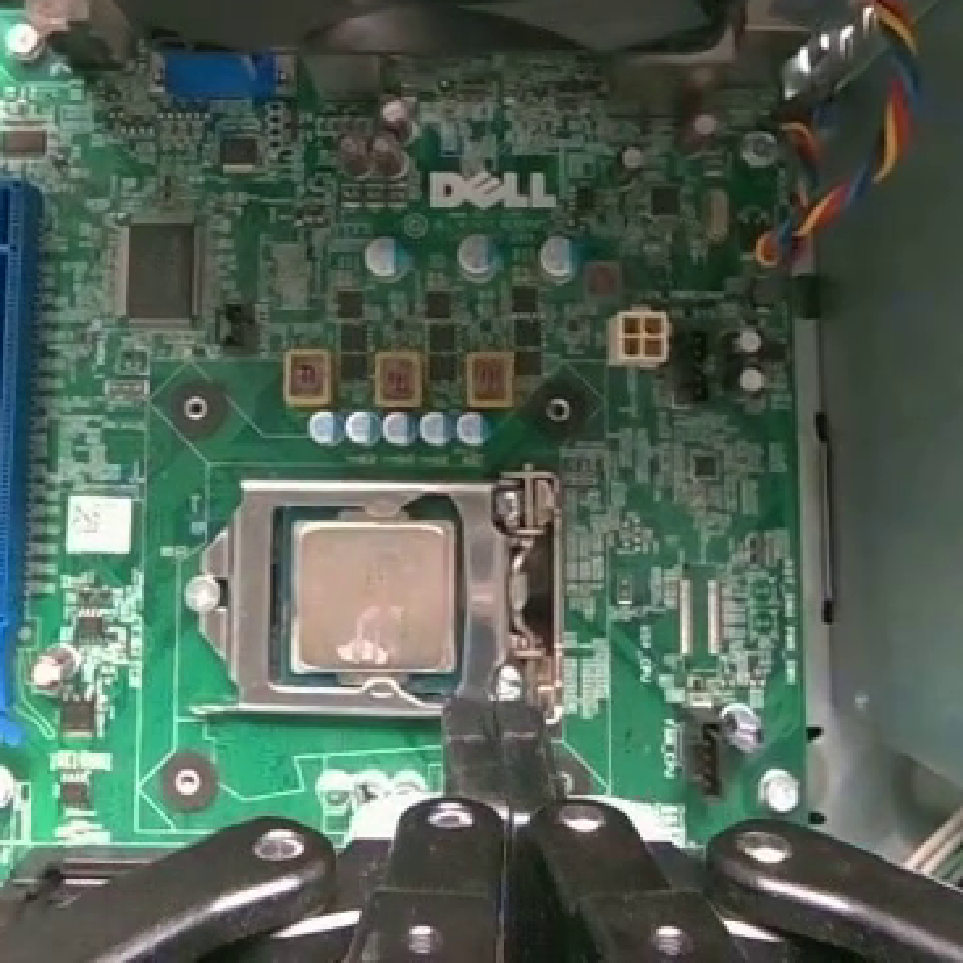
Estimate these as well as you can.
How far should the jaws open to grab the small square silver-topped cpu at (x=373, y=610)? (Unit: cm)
3.0 cm
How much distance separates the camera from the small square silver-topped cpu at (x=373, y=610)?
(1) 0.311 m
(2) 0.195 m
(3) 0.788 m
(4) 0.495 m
(2)
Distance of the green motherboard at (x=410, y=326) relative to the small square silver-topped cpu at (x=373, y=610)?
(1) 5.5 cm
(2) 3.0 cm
(1)
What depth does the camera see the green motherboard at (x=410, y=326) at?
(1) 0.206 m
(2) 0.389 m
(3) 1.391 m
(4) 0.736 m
(1)
